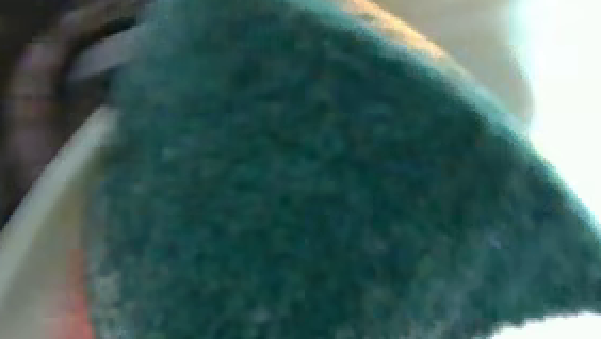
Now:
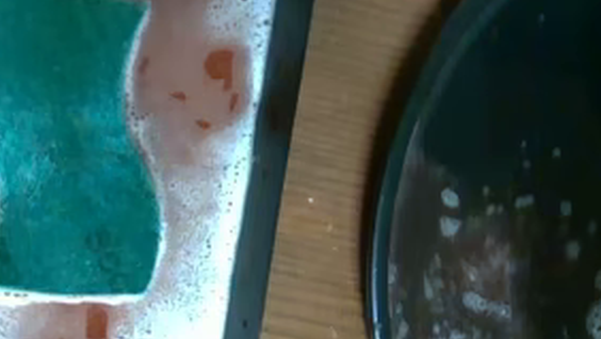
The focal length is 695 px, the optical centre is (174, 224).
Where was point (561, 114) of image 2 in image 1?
out of view
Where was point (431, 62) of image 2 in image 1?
out of view
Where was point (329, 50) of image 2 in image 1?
out of view
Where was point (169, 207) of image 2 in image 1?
out of view
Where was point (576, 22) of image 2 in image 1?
out of view
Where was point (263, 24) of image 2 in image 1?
out of view
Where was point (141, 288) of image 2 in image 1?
out of view
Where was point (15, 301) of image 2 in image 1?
out of view
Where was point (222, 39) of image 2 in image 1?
out of view
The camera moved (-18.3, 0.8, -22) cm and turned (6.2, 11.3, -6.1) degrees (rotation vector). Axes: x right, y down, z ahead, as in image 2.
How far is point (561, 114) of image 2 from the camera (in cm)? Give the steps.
Same point in image 1: out of view, so can't triangulate
Depth ~ 31.2 cm
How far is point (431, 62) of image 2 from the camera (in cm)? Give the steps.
Same point in image 1: out of view, so can't triangulate
Depth ~ 29.7 cm
